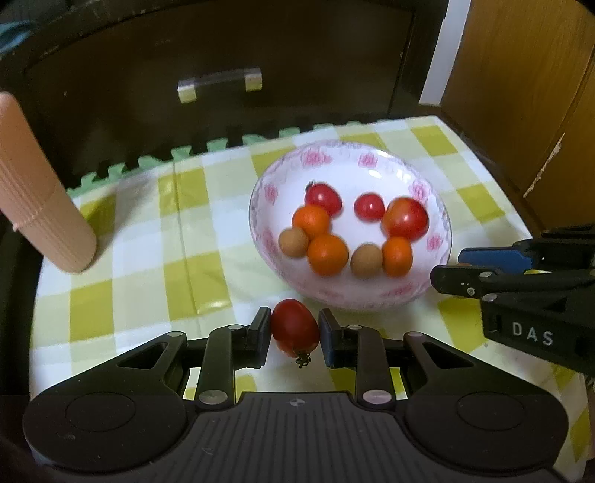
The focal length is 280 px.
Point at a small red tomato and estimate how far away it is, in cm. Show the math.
Position in the image: (368, 207)
Edge pixels: (369, 193), (369, 221)
Apparent span = 221 - 193 = 28 px
Actual span: about 2.6 cm
Distance from the camera = focal length * actual span / apparent span = 280 * 2.6 / 28 = 26.0 cm
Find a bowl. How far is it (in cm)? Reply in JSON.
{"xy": [356, 168], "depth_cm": 28.7}
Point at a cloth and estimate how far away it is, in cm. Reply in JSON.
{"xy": [178, 262], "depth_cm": 23.9}
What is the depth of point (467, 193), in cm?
29.8
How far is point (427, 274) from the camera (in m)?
0.213
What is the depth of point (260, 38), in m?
0.226
